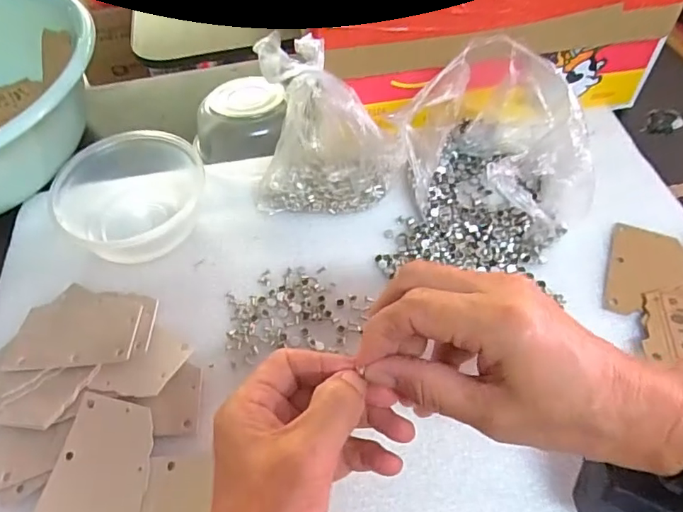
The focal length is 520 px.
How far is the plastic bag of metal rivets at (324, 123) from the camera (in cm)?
38.6
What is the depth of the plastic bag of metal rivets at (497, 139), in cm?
36.6
